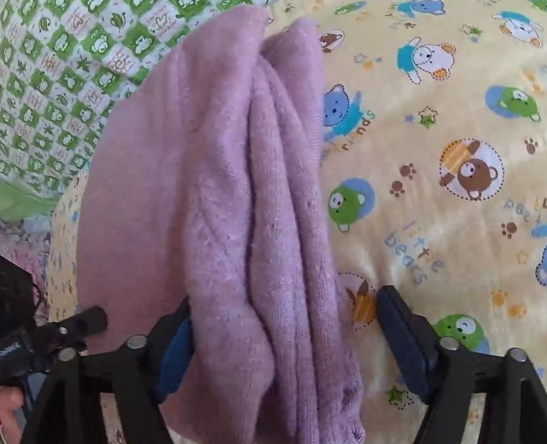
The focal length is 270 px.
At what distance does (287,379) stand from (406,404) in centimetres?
5.5

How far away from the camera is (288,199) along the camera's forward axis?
4.15 inches

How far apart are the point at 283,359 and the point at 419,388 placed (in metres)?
0.05

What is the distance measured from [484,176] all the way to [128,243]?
0.667 ft

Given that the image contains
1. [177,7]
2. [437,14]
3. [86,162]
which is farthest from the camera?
[86,162]

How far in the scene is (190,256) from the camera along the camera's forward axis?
0.10m

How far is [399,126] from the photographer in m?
0.12

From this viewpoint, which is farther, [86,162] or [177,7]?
[86,162]

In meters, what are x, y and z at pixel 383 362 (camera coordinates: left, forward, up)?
(-0.047, 0.097, -0.062)

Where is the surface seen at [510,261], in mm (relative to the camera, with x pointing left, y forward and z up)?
(-97, 76, -17)

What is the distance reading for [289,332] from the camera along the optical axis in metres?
0.09

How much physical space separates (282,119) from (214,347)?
104 mm

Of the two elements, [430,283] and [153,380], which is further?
[430,283]

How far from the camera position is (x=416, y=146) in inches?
4.44

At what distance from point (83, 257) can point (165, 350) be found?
0.16m

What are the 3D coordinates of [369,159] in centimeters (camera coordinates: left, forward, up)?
(-4.9, 12.8, 3.2)

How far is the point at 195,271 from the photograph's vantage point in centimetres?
9.9

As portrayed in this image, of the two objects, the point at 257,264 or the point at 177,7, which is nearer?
the point at 257,264

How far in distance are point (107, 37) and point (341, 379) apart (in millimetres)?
401

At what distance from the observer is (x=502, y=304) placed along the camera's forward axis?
0.07 m

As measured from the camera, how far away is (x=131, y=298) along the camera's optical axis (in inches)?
5.77

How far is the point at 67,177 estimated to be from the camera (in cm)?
43.1

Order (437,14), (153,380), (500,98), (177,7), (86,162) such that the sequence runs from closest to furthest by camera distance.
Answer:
(153,380) → (500,98) → (437,14) → (177,7) → (86,162)
